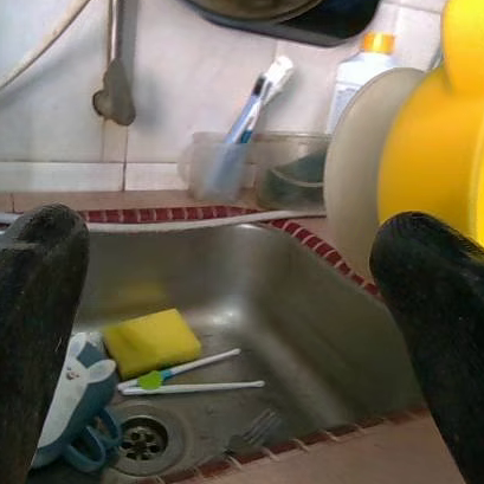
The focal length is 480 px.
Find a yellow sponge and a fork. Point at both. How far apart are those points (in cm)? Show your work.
Yellow sponge: pixel (153, 343), depth ≈ 52.5 cm
Fork: pixel (252, 431), depth ≈ 45.7 cm
Offset in the image plane ≈ 12.0 cm
Depth offset = 52.5 - 45.7 = 6.8 cm
Total distance = √(offset in the image plane² + depth offset²) = √(12.0² + 6.8²) = 13.8 cm
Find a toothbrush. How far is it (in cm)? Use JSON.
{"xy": [184, 368], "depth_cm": 51.8}
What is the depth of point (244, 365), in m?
0.541
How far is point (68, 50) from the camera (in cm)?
51.5
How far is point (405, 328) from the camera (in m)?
0.091
